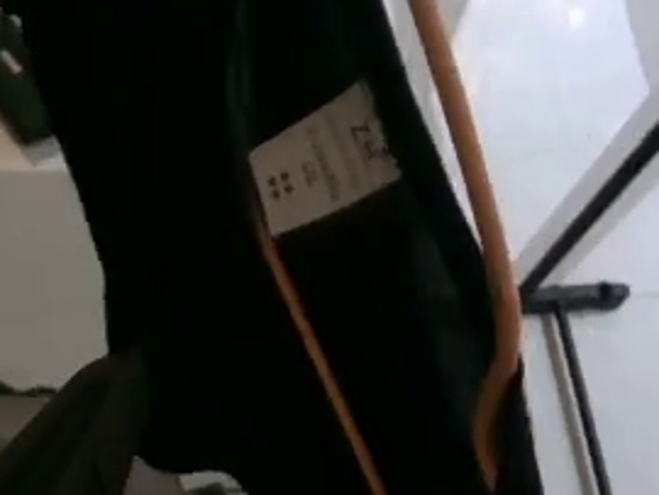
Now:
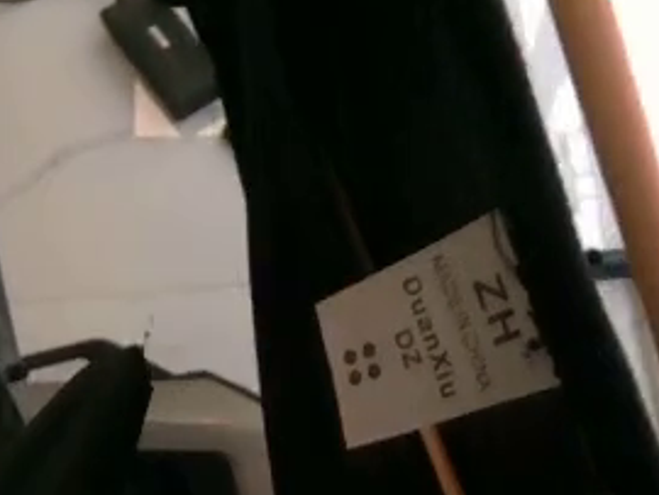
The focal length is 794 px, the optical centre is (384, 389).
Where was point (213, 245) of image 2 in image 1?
[59, 269]
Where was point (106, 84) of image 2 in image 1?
out of view
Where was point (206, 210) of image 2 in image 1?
[53, 235]
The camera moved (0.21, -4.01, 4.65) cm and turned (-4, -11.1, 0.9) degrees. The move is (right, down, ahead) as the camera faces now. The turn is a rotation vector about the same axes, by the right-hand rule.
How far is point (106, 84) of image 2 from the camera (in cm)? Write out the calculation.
Match in image 1: out of view, so can't triangulate
Depth ≈ 123.7 cm
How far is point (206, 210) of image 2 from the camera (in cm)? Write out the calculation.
Match in image 1: (53, 235)
Lens distortion: small
Without the rotation = (53, 235) rotated by (4, 11.1, -0.9) degrees = (216, 191)
Disparity in y = 191 - 210 = -19 px
Pixels from centre = 191 - 389 = -198 px
Depth = (focal length × move down - pixels from centre × move ahead) / disparity = (794 × (-4.01) - (-198) × 4.65) / (-19) = (-3183.94 - (-920.7)) / (-19) = -2263.24 / (-19) = 119.1 cm
